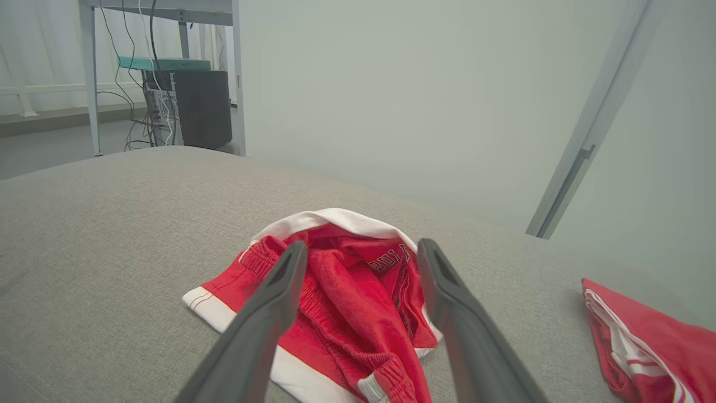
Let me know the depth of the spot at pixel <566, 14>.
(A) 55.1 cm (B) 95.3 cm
(A) 55.1 cm
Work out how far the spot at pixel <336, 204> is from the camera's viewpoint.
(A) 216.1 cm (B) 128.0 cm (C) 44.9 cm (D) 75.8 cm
(C) 44.9 cm
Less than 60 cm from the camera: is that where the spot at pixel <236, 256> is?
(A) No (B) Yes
(B) Yes
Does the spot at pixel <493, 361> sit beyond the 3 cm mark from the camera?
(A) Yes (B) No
(A) Yes
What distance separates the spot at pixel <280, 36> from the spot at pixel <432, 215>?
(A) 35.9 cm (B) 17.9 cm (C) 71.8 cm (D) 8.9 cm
(C) 71.8 cm
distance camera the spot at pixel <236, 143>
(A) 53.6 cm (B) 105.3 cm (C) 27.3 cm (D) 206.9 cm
(D) 206.9 cm
